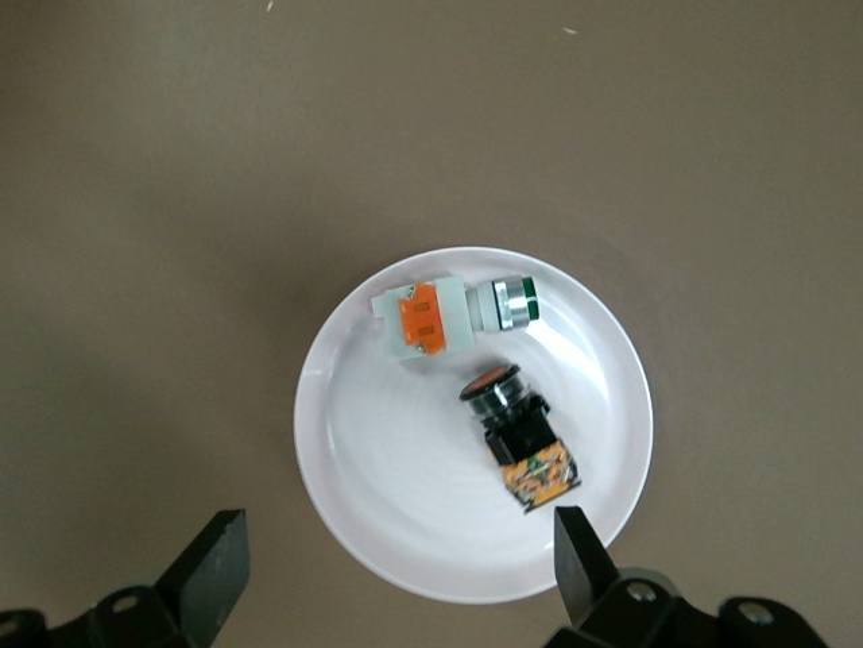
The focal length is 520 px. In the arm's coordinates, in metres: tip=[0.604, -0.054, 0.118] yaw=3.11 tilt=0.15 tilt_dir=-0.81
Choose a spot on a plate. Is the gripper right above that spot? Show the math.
Plate: pixel (393, 473)
Going straight down, the gripper lands at: (436, 432)
Offset right in the picture ≈ -0.024 m
Offset up in the picture ≈ -0.023 m
Picture right, in the arm's axes = (cos(yaw), sin(yaw)) = (cos(3.11), sin(3.11)) = (-1.000, 0.032)
Picture up, in the arm's axes = (-sin(yaw), cos(yaw)) = (-0.032, -1.000)
Move = offset right × picture right + offset up × picture up = -0.024 × (-1.000, 0.032) + (-0.023) × (-0.032, -1.000) = (0.025, 0.022) m
Target = tip + move = (0.604, -0.054) + (0.025, 0.022) = (0.629, -0.032) m
Length of the move = √(0.025² + 0.022²) = 0.033 m
Lined up (within 0.02 m)? 0.033 ≥ 0.02, so no
